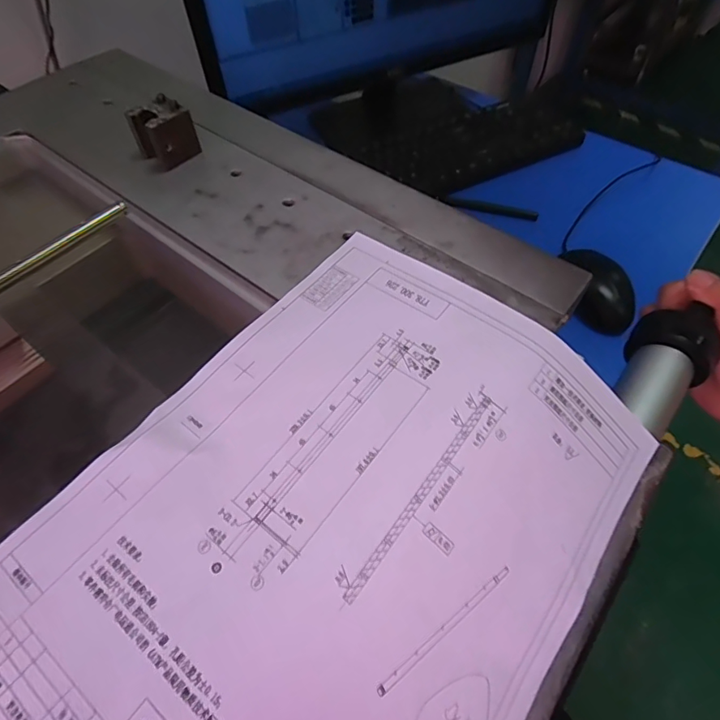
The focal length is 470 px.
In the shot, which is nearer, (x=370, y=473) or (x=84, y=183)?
(x=370, y=473)

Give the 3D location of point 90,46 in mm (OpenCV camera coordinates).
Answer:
(-346, -402, 608)

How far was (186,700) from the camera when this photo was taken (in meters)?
0.16

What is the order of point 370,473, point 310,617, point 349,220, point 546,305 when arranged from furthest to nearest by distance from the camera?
point 349,220
point 546,305
point 370,473
point 310,617

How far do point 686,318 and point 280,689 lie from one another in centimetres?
30.7

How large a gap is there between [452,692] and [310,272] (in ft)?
0.68

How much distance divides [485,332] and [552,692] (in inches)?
6.24

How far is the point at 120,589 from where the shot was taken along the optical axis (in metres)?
0.18

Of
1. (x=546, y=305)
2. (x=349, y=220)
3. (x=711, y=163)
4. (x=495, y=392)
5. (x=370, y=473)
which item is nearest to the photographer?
(x=370, y=473)

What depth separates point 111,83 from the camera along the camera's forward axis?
0.39m

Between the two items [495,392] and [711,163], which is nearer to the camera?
[495,392]

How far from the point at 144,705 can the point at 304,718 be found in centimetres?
5.3

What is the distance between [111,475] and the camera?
0.20 metres

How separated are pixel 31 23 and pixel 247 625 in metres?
0.79

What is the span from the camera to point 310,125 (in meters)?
0.72

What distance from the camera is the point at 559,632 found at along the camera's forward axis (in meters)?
0.20

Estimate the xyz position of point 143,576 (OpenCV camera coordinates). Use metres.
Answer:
(-0.083, 0.083, 0.181)

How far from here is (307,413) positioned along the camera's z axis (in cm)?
21.9

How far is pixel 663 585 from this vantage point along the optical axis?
877mm

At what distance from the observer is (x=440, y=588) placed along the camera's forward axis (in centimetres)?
18.8

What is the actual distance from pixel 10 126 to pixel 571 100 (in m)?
1.91

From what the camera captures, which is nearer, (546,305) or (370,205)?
(546,305)

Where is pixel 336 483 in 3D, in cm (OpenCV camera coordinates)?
(-1.0, 5.2, 20.0)
